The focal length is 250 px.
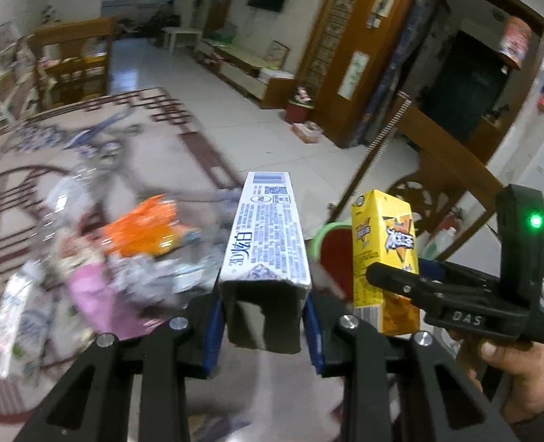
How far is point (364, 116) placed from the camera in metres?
2.238

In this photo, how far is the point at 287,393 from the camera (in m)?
0.223

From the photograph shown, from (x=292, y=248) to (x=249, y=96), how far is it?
9.446 ft

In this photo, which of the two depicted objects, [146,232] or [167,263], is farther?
[146,232]

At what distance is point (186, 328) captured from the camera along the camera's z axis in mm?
75

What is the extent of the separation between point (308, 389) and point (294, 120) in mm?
2448

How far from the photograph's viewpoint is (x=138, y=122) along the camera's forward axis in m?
0.466

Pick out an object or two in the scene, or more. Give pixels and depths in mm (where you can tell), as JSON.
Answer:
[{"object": "long white toothpaste box", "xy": [267, 238], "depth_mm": 114}, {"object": "orange wrapper", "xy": [145, 229], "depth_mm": 246}, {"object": "pink bag", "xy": [96, 299], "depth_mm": 164}, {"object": "white carton", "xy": [14, 323]}, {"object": "bin", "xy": [334, 250]}]

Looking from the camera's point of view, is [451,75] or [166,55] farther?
[166,55]

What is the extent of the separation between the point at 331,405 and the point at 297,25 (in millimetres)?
3056

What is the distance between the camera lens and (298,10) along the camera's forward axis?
204.1 cm

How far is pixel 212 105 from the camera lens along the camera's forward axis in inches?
88.28

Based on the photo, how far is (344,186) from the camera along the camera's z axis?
6.369 feet

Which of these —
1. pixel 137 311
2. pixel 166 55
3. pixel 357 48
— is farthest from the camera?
pixel 166 55

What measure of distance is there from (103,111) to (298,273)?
24.61 inches

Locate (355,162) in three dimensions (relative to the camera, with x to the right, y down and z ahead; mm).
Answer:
(811, -562, 2291)

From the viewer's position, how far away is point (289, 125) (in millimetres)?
2384

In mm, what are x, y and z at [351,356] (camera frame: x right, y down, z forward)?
(25, 43, 68)
